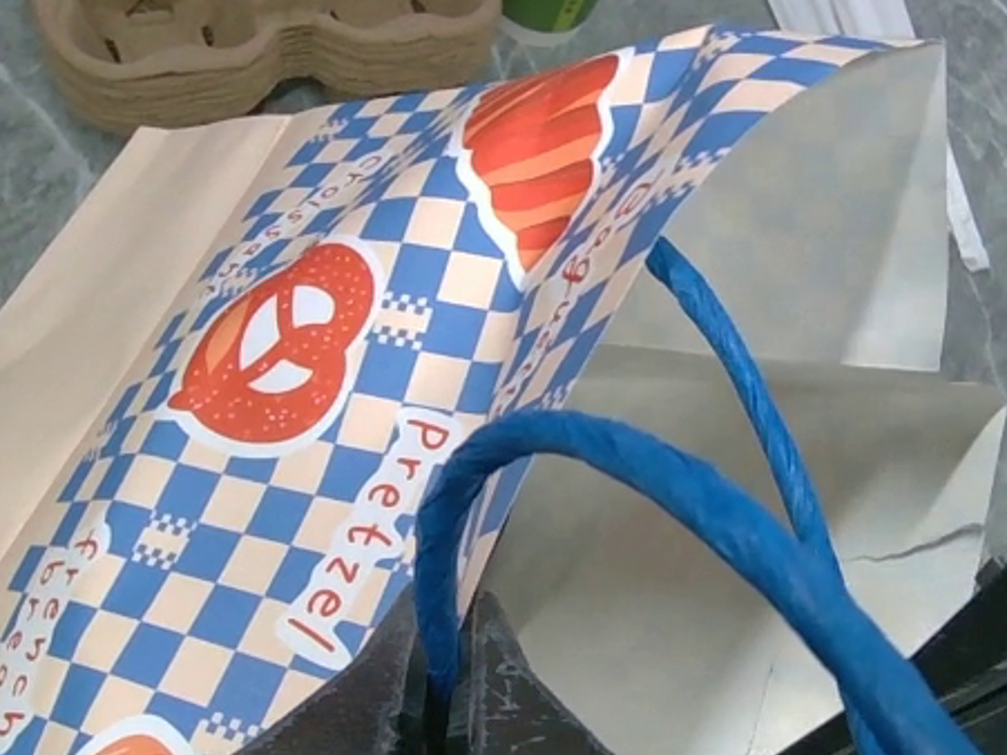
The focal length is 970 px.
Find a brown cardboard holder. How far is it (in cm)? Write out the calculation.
Position in the image: (202, 48)
Edge pixels: (45, 40), (492, 40)
Apparent size = 492 - 45 = 447 px
Actual size ≈ 19.9 cm
Distance from the camera = focal length * actual size / apparent size = 970 * 19.9 / 447 = 43.2 cm
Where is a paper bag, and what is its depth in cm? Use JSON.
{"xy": [331, 282], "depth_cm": 20.0}
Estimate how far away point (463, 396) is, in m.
0.186
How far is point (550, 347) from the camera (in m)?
0.167
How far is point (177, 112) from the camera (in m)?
0.434
